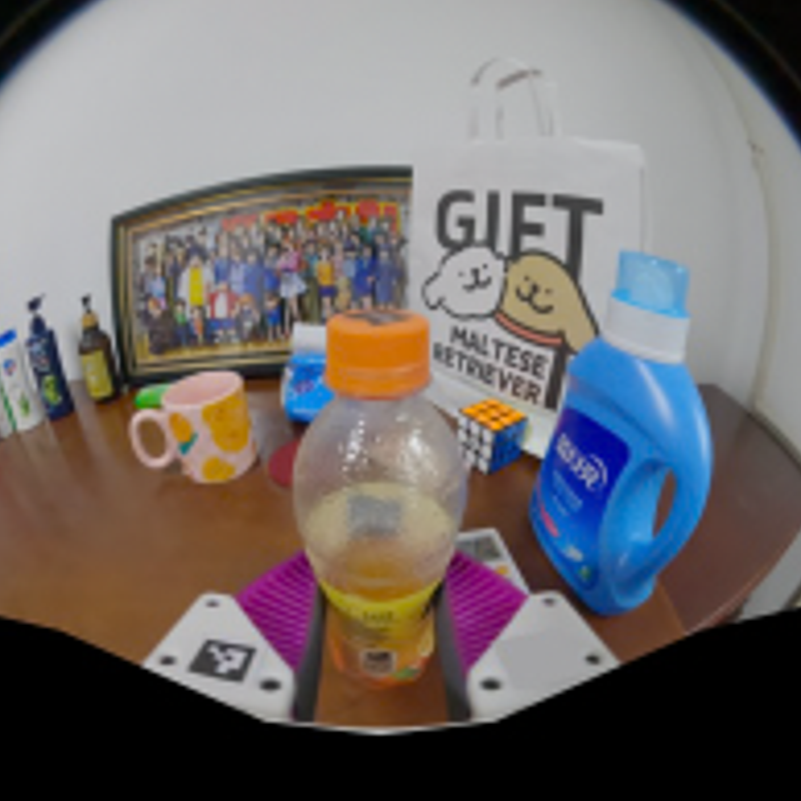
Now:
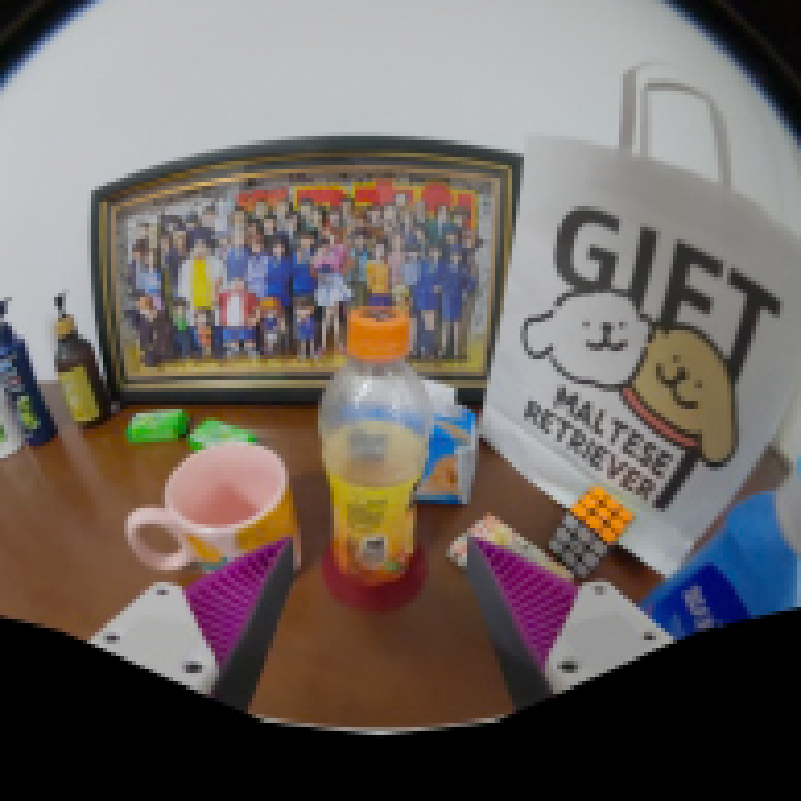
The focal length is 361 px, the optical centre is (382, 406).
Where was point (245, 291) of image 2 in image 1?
[228, 290]
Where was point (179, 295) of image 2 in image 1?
[179, 296]
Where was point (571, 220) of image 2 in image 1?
[443, 202]
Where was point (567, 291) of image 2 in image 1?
[446, 253]
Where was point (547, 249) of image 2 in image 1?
[429, 227]
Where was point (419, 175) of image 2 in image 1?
[354, 195]
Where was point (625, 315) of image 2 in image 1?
[486, 259]
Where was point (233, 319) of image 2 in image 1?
[219, 313]
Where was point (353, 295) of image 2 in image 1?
[307, 288]
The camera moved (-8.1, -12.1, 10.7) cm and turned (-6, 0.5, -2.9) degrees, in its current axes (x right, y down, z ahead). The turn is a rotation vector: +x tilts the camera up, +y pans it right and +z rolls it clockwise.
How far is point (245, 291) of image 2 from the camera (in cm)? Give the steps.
Same point in image 1: (228, 290)
Lens distortion: too large to triangulate
Estimated depth ≈ 42.6 cm
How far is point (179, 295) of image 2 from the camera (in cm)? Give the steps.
Same point in image 1: (179, 296)
Lens distortion: too large to triangulate
Estimated depth ≈ 42.1 cm
